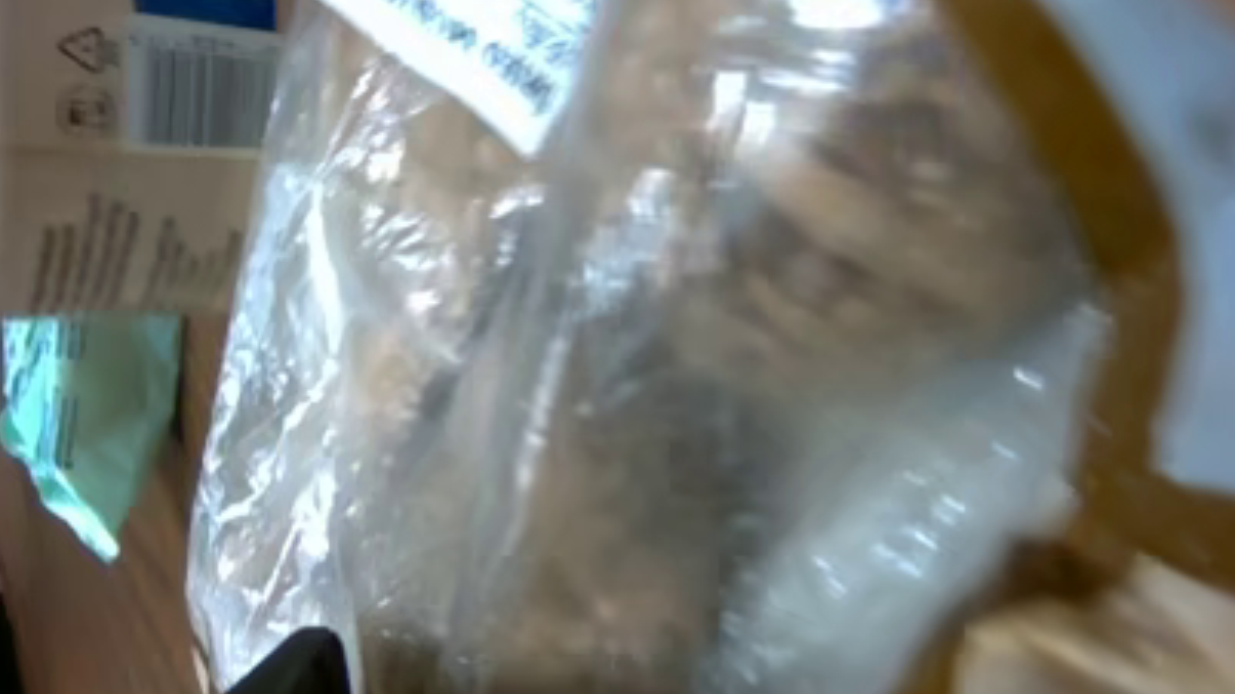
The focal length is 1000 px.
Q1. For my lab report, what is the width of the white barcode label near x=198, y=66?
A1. 1.7 cm

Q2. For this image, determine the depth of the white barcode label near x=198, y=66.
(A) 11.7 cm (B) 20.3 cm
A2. (A)

